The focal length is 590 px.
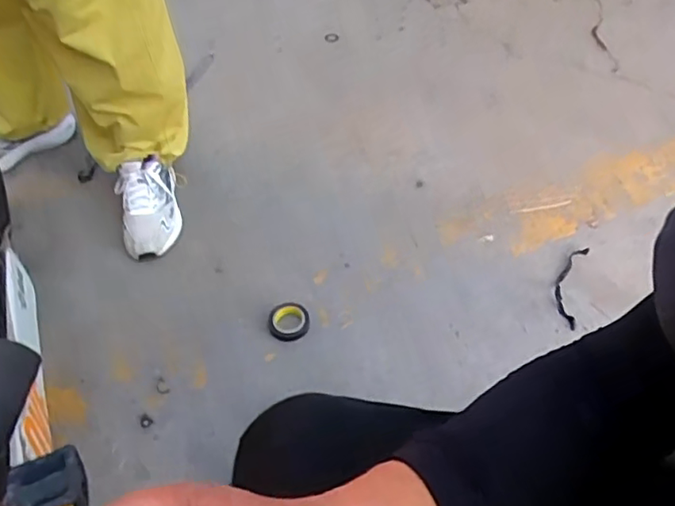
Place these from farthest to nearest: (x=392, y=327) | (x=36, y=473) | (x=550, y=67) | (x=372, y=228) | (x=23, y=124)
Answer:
(x=550, y=67), (x=23, y=124), (x=372, y=228), (x=392, y=327), (x=36, y=473)

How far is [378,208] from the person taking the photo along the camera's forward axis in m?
1.127

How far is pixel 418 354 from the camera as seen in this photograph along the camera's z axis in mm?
966

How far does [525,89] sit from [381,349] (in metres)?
0.813

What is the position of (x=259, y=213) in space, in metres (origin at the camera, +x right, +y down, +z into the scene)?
(-0.149, -0.075, 1.137)

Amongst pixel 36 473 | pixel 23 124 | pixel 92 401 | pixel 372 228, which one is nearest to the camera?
pixel 36 473

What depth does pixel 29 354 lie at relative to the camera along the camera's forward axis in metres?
0.550

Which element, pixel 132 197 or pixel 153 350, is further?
pixel 132 197

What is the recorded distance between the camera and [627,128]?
4.657 ft

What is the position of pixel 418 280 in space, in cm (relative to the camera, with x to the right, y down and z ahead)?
(14.5, 4.9, 106.2)

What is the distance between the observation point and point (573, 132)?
138.7 cm

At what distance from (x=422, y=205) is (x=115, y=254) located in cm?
57.6

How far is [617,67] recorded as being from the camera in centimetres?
148.4

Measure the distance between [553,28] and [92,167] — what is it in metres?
1.208

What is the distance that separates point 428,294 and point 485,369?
17.4 centimetres

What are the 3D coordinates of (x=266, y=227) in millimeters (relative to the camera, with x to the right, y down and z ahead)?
(-133, -48, 1120)

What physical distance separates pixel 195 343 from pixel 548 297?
60.3 centimetres

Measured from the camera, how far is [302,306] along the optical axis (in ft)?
3.336

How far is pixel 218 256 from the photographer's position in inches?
43.10

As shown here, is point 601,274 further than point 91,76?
Yes

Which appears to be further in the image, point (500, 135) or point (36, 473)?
point (500, 135)

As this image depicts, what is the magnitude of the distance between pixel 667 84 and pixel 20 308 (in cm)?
153.2

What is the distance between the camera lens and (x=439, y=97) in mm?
1455
